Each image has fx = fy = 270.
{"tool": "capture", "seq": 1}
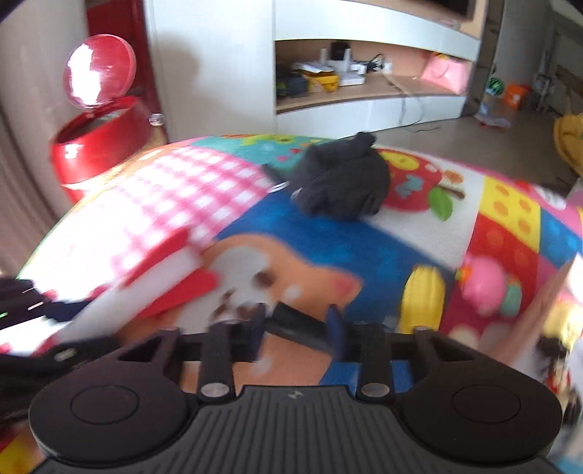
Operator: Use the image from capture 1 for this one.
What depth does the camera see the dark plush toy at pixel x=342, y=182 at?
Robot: Roughly 211 millimeters.
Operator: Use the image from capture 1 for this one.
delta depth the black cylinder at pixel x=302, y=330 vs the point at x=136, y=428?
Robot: Roughly 101 millimeters.
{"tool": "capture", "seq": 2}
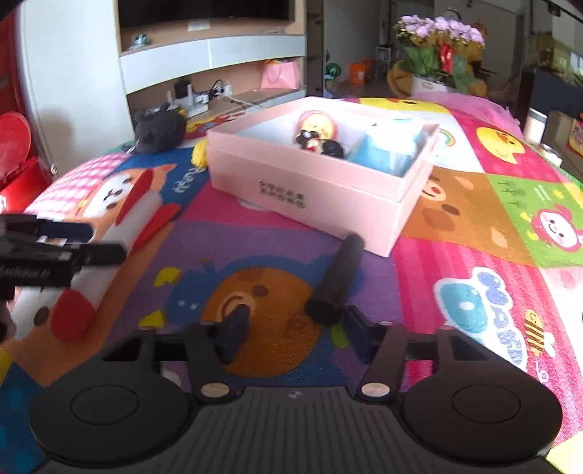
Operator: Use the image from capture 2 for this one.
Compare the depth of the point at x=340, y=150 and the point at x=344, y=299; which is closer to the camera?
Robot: The point at x=344, y=299.
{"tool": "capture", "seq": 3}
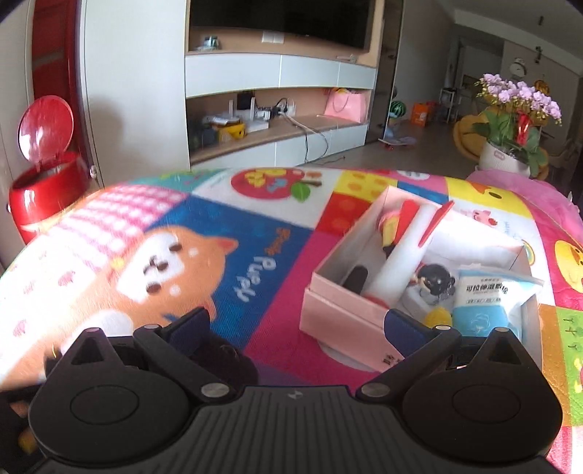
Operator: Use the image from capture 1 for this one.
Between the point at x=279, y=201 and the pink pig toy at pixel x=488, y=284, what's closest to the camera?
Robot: The pink pig toy at pixel x=488, y=284.
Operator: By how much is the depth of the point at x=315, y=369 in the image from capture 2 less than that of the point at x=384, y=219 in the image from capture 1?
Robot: 113 millimeters.
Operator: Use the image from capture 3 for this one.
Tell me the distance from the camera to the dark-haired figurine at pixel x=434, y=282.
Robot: Roughly 240 millimeters.
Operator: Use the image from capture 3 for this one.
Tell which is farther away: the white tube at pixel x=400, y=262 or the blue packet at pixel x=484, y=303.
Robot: The white tube.
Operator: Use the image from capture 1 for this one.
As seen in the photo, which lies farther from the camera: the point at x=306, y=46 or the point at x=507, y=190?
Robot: The point at x=306, y=46.
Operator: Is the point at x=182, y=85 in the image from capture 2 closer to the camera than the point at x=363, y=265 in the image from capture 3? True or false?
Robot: False.
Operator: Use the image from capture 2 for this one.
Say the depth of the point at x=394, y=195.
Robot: Roughly 179 millimeters.
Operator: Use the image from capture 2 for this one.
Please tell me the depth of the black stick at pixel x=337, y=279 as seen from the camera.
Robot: Roughly 169 millimeters.
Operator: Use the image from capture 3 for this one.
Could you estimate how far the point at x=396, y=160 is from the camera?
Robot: Roughly 2132 millimeters.
